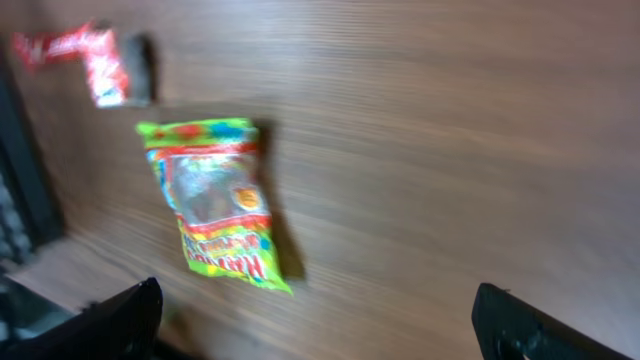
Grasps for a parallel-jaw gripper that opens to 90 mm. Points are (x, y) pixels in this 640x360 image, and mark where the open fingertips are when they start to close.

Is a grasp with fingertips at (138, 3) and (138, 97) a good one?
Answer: No

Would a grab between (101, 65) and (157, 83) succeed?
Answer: Yes

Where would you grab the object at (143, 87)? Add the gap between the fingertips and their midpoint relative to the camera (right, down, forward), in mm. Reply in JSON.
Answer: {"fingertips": [[131, 24], [135, 112]], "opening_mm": 82, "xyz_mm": [-177, -104, 310]}

